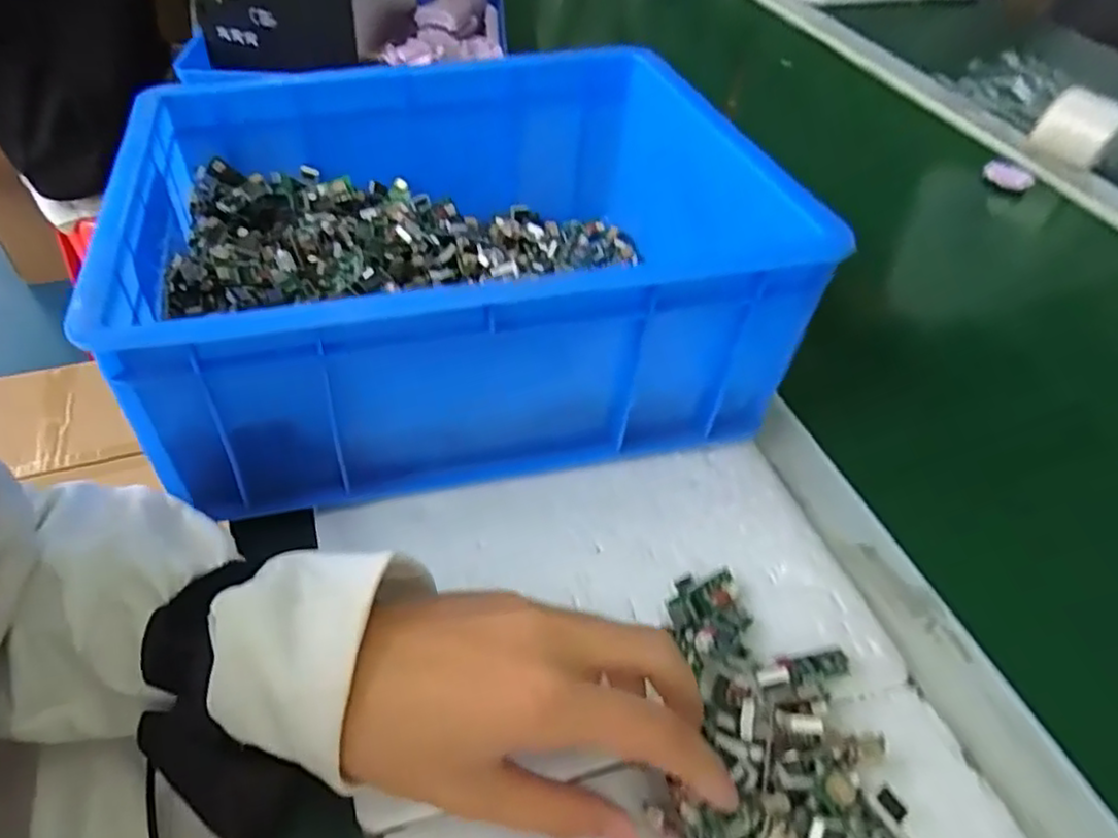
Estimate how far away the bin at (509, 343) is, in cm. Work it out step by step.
Edge pixels: (66, 313), (852, 244)
Physical size: about 47.5 cm
Size in the image = sqrt((852 - 66)^2 + (313 - 244)^2) = 789 px
Focal length: about 690 px
Distance from the camera = focal length * physical size / size in the image = 690 * 47.5 / 789 = 41.5 cm
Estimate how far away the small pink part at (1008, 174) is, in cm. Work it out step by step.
Edge pixels: (983, 166), (1033, 186)
Physical size: about 4.8 cm
Size in the image = sqrt((1033 - 983)^2 + (186 - 166)^2) = 54 px
Distance from the camera = focal length * physical size / size in the image = 690 * 4.8 / 54 = 61.3 cm
